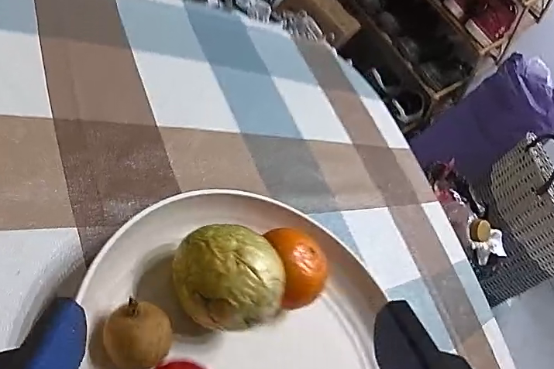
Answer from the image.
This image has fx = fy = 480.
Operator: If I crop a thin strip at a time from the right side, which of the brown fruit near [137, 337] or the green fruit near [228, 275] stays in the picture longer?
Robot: the brown fruit
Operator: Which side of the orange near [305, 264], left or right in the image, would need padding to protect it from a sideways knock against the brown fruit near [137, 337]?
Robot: left
